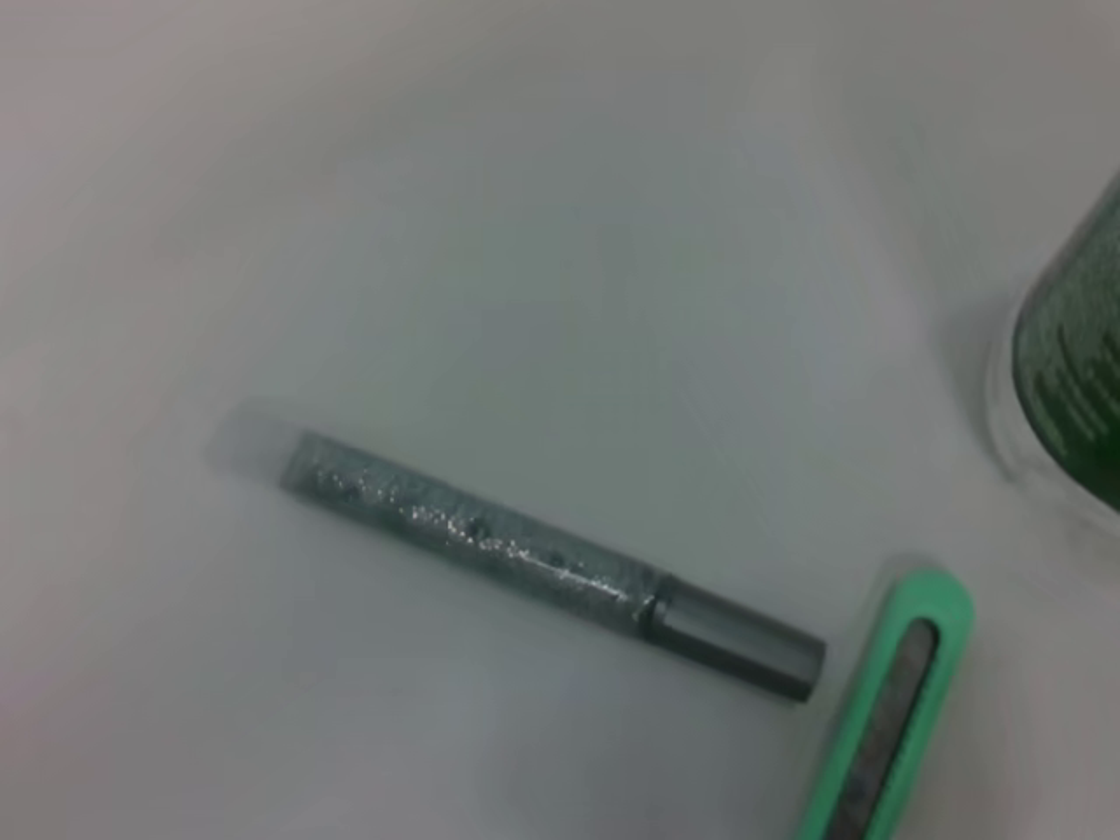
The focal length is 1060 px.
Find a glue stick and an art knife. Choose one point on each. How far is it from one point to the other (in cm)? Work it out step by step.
Glue stick: at (527, 552), depth ≈ 20.8 cm
Art knife: at (884, 709), depth ≈ 20.0 cm
Difference across the image ≈ 7.3 cm
Depth difference = 20.8 − 20.0 = 0.8 cm
Straight-line distance = √(difference across the image² + depth difference²) = √(7.3² + 0.8²) = 7.3 cm
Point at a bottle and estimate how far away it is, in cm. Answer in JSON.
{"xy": [1077, 368], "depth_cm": 16.6}
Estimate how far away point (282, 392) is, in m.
0.230
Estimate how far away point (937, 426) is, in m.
0.216
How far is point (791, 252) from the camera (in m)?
0.230
